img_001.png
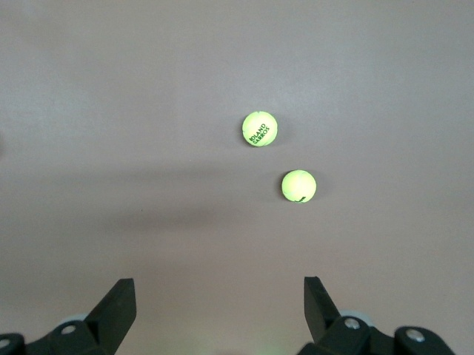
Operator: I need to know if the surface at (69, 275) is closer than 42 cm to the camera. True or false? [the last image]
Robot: False.
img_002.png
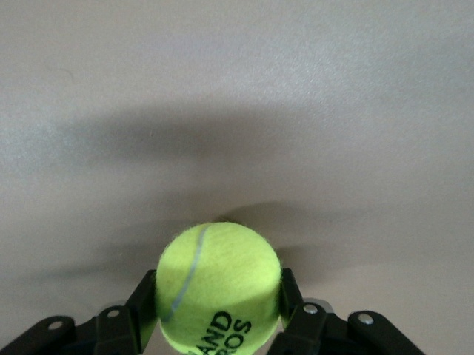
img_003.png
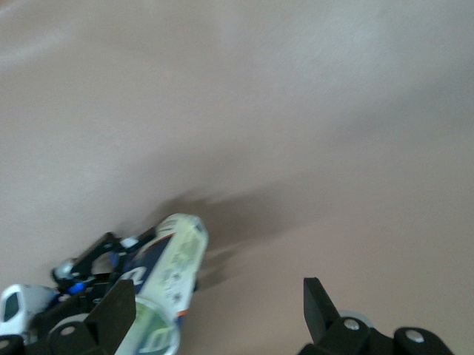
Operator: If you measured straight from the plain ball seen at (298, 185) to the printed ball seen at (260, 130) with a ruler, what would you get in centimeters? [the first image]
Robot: 13.1 cm.
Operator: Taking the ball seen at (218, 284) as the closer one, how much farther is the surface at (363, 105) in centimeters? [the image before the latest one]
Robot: 3.4 cm.
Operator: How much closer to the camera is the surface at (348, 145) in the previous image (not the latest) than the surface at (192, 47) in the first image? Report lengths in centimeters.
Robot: 40.6 cm.
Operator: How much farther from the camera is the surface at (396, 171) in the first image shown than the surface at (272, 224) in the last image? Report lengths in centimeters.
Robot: 18.3 cm.
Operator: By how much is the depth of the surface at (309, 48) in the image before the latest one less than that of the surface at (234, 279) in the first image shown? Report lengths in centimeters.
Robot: 50.6 cm.
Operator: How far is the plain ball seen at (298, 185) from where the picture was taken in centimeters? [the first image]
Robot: 56.5 cm.
